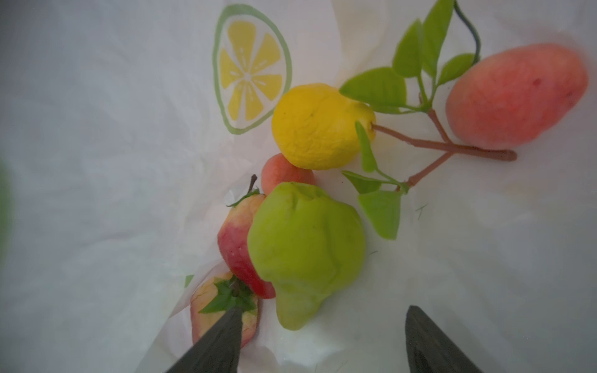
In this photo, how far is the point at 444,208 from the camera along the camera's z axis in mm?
111

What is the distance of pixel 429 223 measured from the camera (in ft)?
0.370

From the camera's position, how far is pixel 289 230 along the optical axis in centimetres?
9.4

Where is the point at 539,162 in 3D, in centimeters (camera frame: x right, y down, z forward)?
(10.7, -1.0, 9.5)

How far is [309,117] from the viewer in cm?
10.8

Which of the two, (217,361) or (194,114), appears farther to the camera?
(194,114)

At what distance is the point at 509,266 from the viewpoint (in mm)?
93

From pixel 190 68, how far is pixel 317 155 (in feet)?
0.809

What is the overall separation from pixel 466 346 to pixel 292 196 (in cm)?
10.1

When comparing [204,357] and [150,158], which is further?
[150,158]

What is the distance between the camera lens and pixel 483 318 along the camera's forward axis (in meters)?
0.093

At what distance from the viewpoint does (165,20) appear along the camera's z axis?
26.9cm

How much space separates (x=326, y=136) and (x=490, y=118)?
6.9cm

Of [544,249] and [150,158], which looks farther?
[150,158]

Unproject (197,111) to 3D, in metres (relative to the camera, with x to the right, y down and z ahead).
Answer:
(-0.134, -0.089, 0.266)

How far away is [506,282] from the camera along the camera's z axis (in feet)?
0.302

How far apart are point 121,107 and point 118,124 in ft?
0.076

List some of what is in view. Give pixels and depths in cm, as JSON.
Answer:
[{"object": "yellow pear", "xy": [318, 127], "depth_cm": 10.7}]
